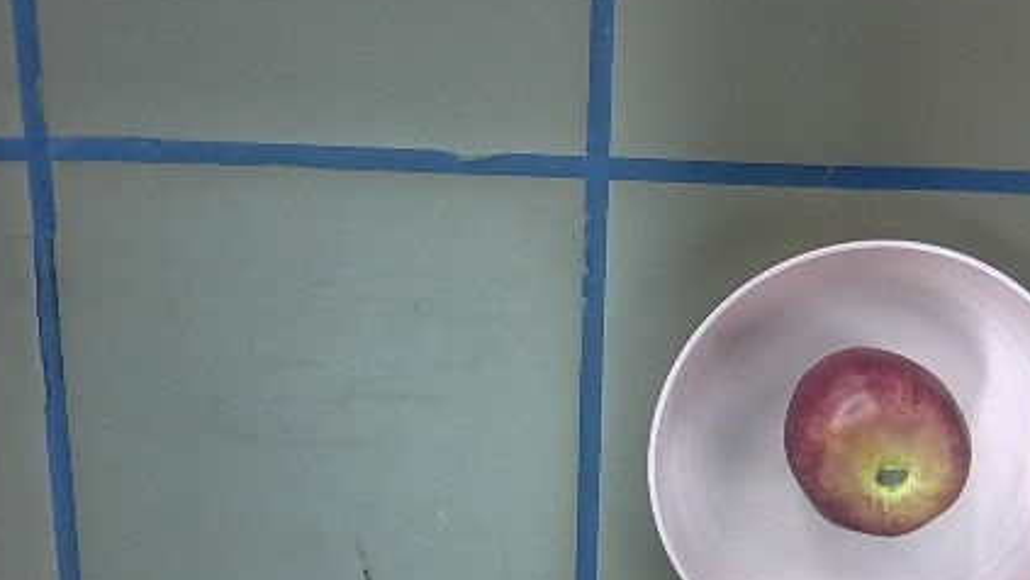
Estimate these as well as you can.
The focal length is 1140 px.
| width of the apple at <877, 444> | 7.2 cm |
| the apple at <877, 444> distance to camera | 43.7 cm |
